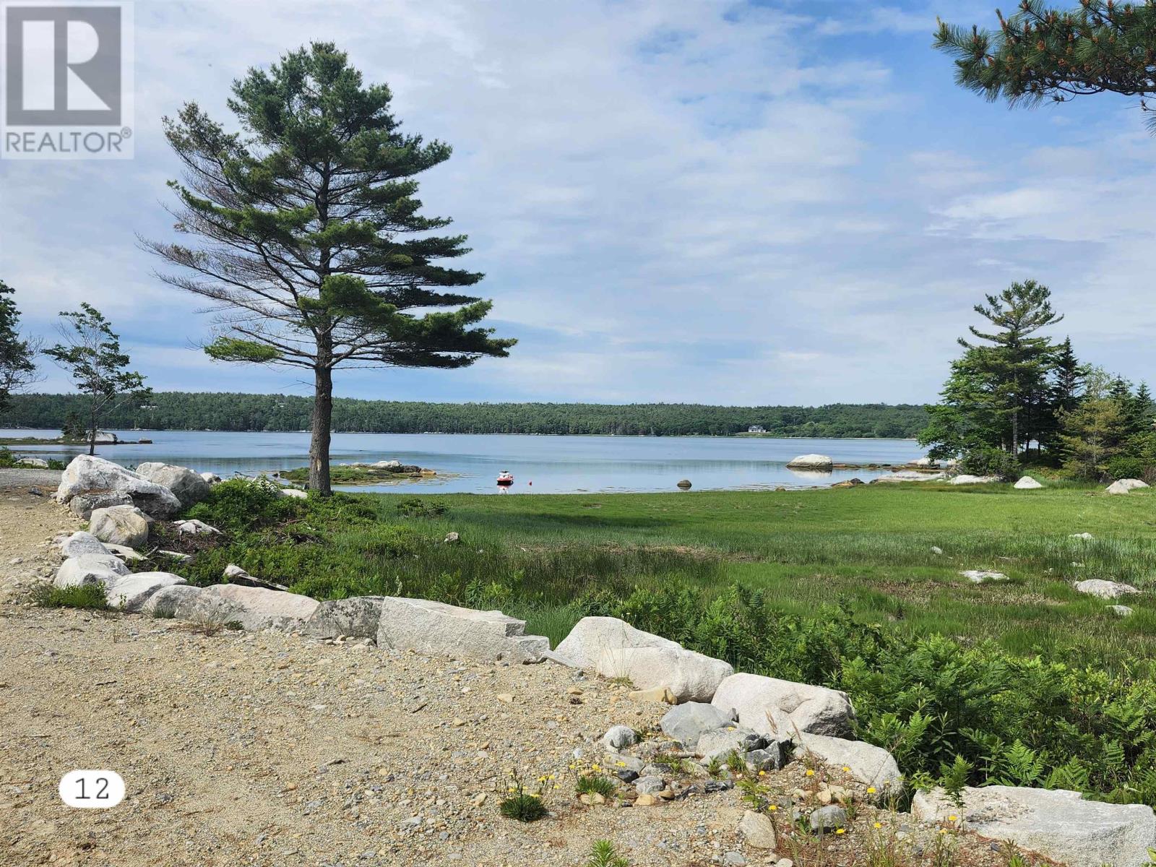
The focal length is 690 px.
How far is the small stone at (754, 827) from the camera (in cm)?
354.1
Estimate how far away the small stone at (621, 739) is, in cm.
461.7
